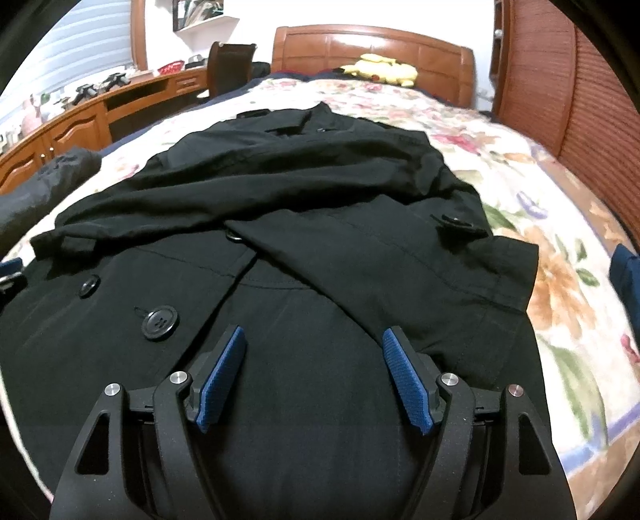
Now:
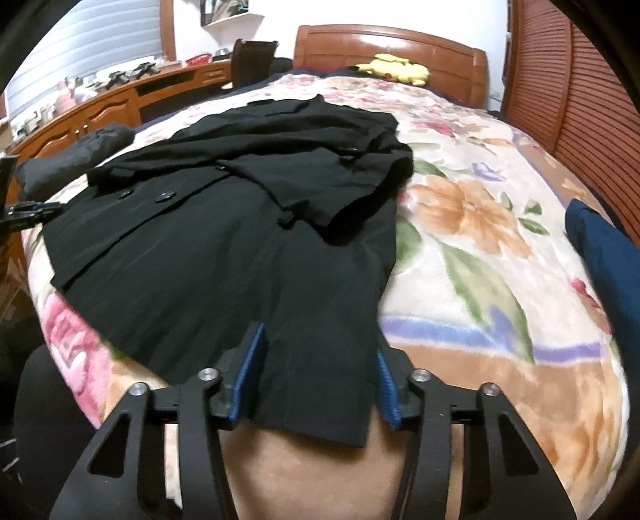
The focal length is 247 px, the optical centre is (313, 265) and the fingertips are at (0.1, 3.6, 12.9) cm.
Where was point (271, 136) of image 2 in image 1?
[308, 177]
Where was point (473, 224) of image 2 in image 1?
[560, 302]
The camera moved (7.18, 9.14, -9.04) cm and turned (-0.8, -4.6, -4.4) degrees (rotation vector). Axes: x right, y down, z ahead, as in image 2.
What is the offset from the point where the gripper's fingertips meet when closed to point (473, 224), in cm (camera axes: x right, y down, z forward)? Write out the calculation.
Match in image 1: (560, 302)
Lens distortion: too large to triangulate
Depth by eye ≈ 21.1 cm
Right of the camera ≈ 16.3 cm
Down from the camera ≈ -4.2 cm
From the fingertips = (right, down, depth) - fingertips = (16.3, -4.2, 21.1) - (0.1, 3.6, 12.9) = (16.2, -7.8, 8.2) cm
Between the fingers? no
